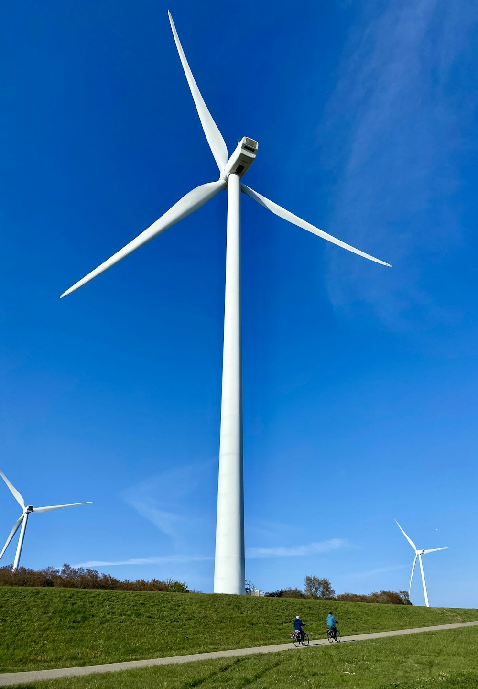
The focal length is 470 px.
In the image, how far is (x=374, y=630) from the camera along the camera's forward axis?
33094 millimetres

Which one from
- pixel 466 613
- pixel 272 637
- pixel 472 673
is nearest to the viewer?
pixel 472 673

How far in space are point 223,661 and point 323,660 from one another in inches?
160

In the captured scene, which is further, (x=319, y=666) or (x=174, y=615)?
(x=174, y=615)

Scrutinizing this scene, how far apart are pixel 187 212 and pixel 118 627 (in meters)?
33.2

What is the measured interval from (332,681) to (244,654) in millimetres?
6063

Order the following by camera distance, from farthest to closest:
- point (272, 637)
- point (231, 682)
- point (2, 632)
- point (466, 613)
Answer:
point (466, 613)
point (272, 637)
point (2, 632)
point (231, 682)

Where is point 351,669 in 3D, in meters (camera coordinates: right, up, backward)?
(4.08, -11.77, -16.89)

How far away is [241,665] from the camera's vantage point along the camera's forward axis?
16.6 metres

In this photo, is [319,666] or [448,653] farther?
[448,653]

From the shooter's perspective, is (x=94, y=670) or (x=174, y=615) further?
(x=174, y=615)

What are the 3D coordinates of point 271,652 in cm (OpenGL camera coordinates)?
(140, -1336, -2022)

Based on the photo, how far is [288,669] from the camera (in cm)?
1616

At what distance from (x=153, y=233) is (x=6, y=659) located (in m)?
31.2

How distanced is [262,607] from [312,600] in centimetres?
864

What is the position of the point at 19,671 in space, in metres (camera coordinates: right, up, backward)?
(-8.23, -12.23, -17.45)

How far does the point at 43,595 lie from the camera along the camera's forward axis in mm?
26219

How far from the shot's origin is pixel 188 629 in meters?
25.0

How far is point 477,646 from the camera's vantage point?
23406 millimetres

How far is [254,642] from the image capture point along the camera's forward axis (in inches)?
989

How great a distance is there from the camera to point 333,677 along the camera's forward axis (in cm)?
1544

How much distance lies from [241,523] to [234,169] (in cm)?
3417

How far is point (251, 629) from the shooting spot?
26.9 metres
